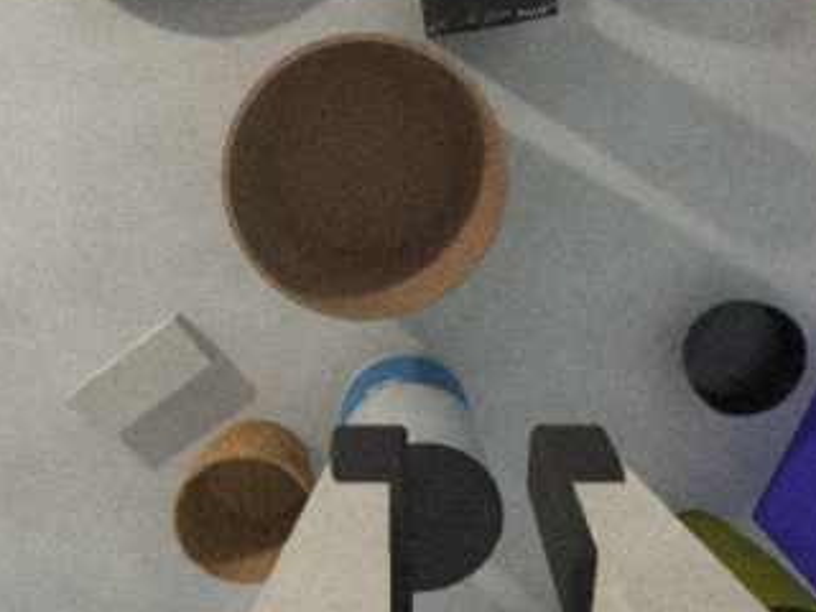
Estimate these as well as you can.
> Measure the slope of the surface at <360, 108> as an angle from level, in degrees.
0
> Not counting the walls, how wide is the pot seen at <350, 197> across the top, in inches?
4
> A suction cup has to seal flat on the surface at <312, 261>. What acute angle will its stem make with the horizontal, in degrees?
11
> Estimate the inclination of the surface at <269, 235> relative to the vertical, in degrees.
8
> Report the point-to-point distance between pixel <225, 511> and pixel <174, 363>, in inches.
3
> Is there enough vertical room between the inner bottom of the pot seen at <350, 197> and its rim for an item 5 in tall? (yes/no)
No.
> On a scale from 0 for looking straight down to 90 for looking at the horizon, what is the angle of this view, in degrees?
17
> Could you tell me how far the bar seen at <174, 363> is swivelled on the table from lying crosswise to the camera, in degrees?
36
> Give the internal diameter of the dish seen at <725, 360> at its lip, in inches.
2
